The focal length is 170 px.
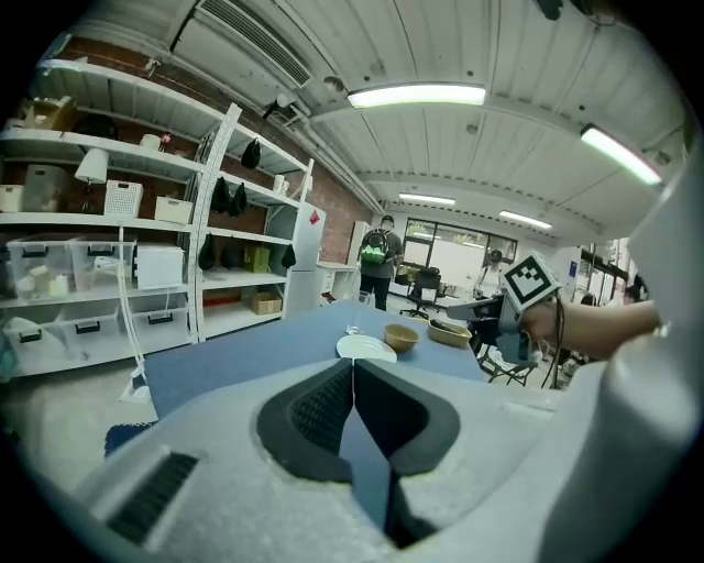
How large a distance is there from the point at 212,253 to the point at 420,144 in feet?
9.788

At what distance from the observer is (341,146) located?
2.546 meters

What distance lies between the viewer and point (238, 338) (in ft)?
1.075

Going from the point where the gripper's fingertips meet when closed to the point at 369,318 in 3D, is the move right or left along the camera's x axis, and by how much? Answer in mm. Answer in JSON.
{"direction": "right", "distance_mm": 61}

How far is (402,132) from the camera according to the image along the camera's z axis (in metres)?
1.883

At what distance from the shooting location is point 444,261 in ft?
15.190

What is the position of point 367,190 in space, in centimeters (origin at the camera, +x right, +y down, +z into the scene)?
(37.2, -204.1, 356.4)

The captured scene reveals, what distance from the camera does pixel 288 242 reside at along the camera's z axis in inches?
66.79

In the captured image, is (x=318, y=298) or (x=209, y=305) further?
(x=318, y=298)

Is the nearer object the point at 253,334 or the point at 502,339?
the point at 502,339

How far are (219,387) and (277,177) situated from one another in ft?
5.744

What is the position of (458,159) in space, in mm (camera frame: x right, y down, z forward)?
(1727, -1939, 2085)

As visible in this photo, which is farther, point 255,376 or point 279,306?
point 279,306

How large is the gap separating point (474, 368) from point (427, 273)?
3.290 metres

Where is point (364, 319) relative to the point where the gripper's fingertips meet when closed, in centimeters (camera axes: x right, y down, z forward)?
(4.1, 10.2, 51.7)

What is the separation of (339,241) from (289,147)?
2243mm

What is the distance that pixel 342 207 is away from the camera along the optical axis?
11.919 feet

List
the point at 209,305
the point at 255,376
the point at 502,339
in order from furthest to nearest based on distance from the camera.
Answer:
the point at 209,305, the point at 255,376, the point at 502,339

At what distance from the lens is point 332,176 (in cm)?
302.5

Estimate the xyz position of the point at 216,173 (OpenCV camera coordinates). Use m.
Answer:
(-0.967, -0.757, 0.868)

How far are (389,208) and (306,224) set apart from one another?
13.208ft

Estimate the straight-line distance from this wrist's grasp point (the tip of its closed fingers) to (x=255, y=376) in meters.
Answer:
0.247

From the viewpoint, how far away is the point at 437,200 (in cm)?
312.6

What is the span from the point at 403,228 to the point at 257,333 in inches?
209.32

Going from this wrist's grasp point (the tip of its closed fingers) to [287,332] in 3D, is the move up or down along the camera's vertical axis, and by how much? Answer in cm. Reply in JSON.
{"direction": "down", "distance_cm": 8.9}

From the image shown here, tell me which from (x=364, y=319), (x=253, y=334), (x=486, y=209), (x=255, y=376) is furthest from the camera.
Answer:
(x=486, y=209)

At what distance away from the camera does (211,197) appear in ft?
2.976
